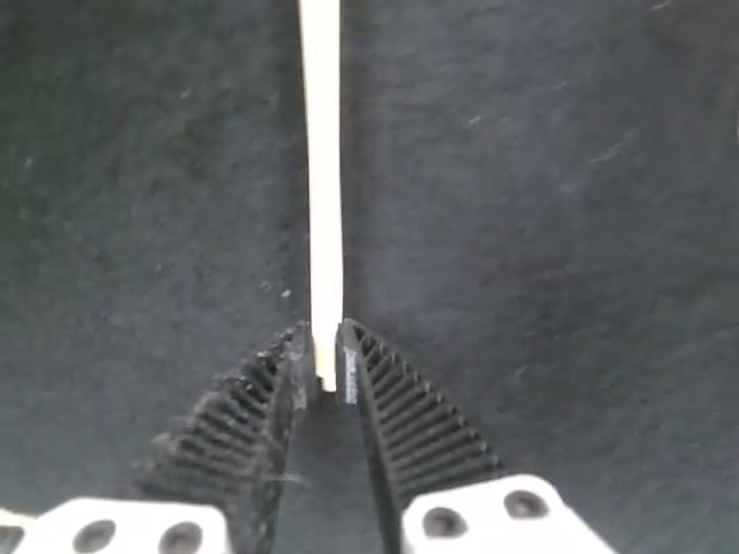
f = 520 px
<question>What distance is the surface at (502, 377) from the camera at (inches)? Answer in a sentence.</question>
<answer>Relative to the camera, the surface at (502, 377) sits at a depth of 6.0in.</answer>
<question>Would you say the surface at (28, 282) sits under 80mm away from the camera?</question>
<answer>No.</answer>
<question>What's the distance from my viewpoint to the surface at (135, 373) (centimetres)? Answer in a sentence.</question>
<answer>The surface at (135, 373) lies at roughly 13.4cm from the camera.</answer>
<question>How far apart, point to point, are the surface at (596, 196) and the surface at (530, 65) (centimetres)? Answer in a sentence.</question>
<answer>In the real scene, the surface at (596, 196) and the surface at (530, 65) are separated by 3.9cm, point to point.</answer>
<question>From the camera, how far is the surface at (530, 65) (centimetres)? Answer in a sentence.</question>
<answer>The surface at (530, 65) is at a depth of 12.6cm.</answer>
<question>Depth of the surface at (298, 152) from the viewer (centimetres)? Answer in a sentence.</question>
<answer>The distance between the lens and the surface at (298, 152) is 12.3cm.</answer>
